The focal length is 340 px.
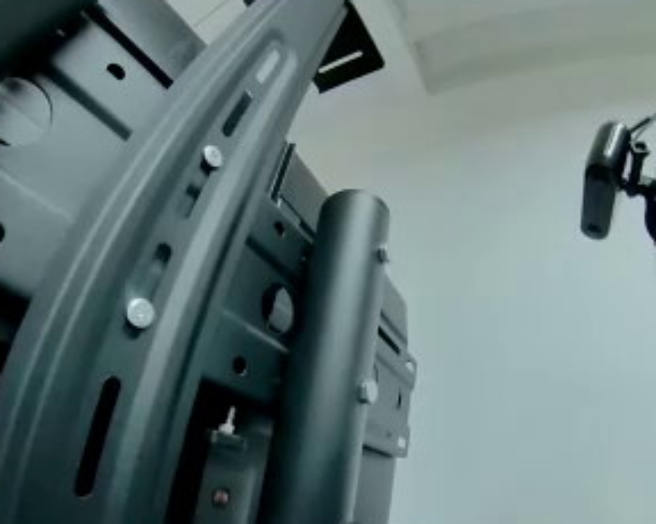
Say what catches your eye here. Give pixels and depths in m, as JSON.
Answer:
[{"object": "mount bracket", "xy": [178, 313], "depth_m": 0.144}]

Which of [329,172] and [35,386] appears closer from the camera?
[35,386]

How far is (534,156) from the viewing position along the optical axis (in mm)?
1015

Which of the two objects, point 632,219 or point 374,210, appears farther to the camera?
point 632,219

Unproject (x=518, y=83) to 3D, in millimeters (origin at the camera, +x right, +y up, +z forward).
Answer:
(706, 726, 1233)

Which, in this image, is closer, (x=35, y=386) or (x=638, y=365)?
(x=35, y=386)

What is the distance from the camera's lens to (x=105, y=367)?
0.369 feet

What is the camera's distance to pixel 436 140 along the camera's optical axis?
4.222 ft

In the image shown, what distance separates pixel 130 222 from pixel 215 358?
0.245ft

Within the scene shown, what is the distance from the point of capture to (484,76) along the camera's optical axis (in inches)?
53.50

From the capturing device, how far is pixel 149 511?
10.2 centimetres

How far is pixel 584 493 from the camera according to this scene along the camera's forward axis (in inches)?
18.85

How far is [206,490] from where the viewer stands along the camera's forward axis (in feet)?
0.608

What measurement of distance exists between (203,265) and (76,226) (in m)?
0.059

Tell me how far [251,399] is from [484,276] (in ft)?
2.782

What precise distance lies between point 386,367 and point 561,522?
577 mm

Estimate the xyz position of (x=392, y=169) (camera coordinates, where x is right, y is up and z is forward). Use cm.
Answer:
(24.0, 35.3, 132.4)

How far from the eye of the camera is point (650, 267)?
0.660 m
